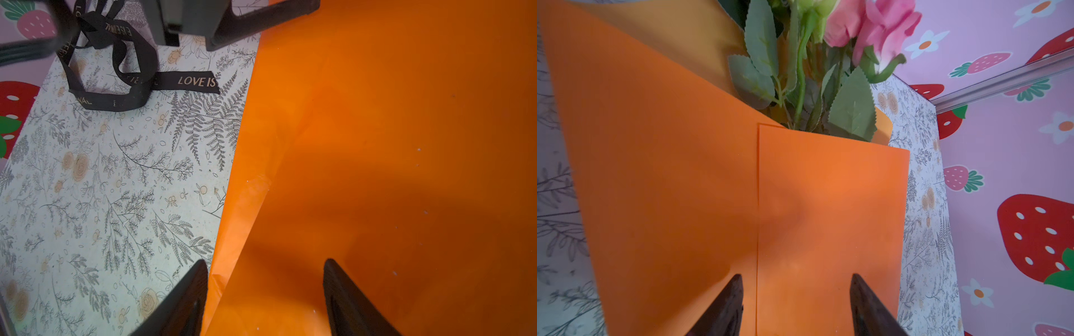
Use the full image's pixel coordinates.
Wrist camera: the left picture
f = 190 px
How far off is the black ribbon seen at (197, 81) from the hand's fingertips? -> 204 millimetres
